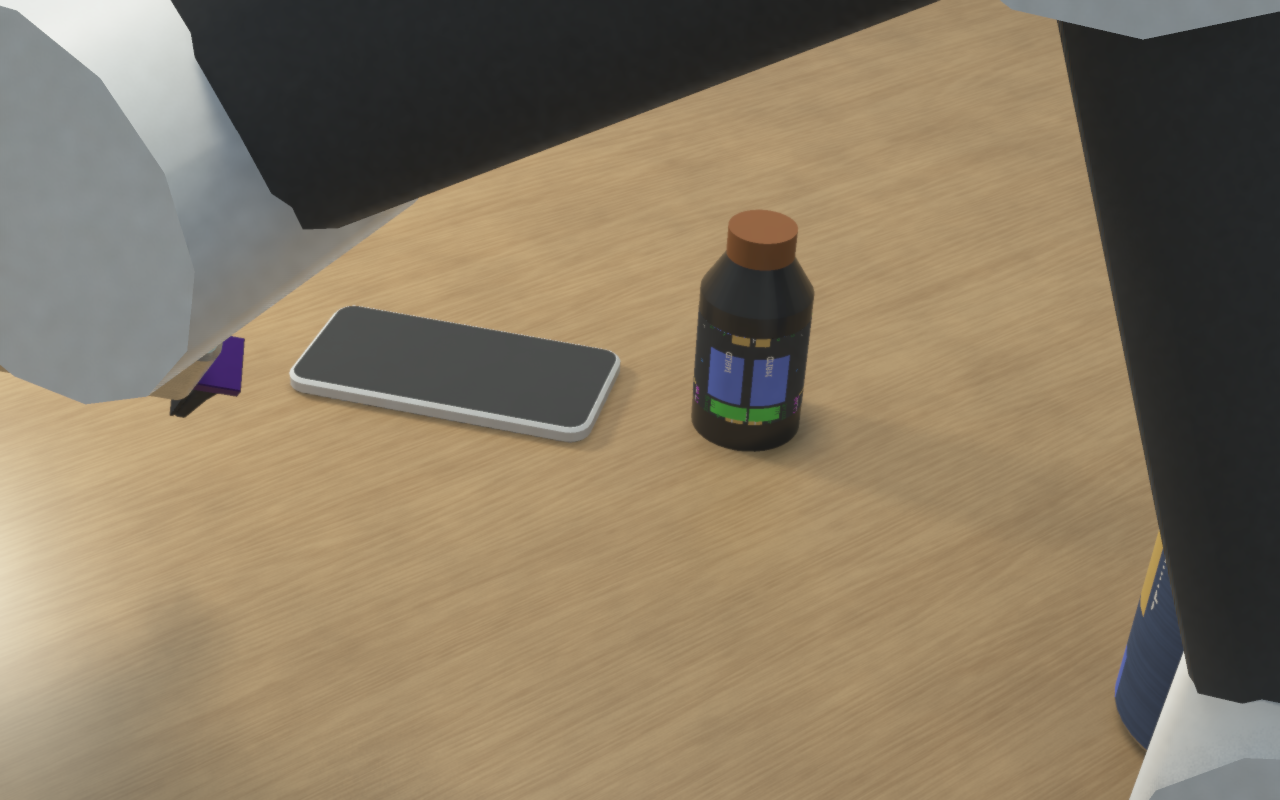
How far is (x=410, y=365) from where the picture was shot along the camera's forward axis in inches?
30.96

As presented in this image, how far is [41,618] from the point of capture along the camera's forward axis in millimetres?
648

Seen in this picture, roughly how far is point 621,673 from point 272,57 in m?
0.326

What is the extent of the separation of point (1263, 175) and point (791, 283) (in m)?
0.406

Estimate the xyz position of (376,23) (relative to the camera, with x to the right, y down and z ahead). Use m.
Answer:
(-0.057, -0.082, 0.363)

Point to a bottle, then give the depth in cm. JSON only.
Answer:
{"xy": [752, 337], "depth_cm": 72.0}

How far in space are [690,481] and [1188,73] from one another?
1.446 ft

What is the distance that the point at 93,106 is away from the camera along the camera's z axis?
369 millimetres

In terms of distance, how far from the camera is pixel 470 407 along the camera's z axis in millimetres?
761

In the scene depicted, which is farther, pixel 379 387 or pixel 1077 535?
pixel 379 387

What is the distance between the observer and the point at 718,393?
2.438 ft

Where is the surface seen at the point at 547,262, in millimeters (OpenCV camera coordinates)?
(-49, -73, 886)

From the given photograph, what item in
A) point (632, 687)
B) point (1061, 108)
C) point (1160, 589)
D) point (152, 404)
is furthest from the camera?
point (1061, 108)

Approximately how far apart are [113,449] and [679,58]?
0.461 meters

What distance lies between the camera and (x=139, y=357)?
40.6 cm

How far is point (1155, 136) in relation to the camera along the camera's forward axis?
1.067ft

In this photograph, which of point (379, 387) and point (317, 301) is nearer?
point (379, 387)

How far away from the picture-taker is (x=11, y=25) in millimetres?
368
